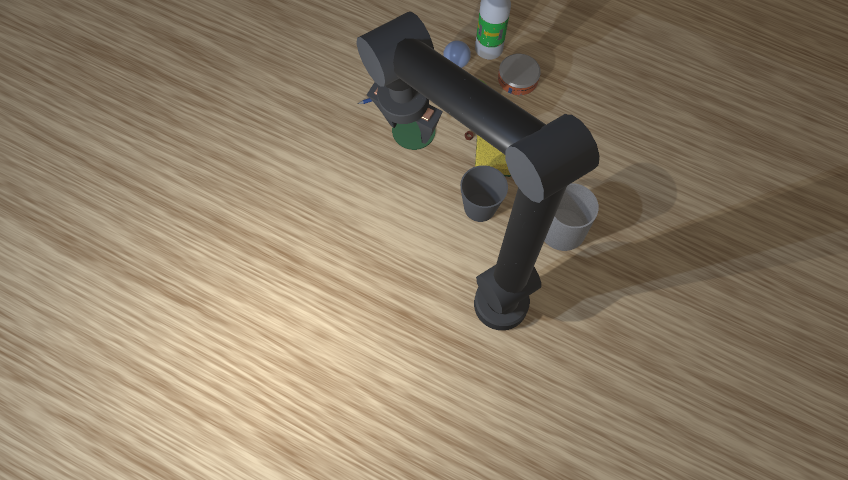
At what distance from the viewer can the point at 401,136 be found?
1547 millimetres

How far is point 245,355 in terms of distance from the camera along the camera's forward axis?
1.368m

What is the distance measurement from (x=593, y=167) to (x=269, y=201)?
2.515 feet

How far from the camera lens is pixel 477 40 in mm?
1602

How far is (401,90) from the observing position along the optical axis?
1134mm

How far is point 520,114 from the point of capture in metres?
0.924

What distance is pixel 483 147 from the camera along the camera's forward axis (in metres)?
1.507

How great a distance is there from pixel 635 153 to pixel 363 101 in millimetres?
559

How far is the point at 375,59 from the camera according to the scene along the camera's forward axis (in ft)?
3.414

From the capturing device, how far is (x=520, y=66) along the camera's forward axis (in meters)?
1.582

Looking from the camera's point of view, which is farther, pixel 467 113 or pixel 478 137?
pixel 478 137

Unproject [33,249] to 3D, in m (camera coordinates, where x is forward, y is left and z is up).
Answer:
(1.440, 0.729, -0.018)

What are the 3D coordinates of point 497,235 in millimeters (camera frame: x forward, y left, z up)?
(1470, -140, 9)

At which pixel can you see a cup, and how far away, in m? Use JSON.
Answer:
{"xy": [482, 192], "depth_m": 1.494}

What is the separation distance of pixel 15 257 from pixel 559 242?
1.011 m

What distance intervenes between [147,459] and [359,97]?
0.795 meters

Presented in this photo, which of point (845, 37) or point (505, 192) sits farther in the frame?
point (845, 37)

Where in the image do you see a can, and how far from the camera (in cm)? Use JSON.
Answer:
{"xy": [519, 74], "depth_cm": 157.4}

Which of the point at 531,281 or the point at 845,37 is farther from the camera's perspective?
the point at 845,37
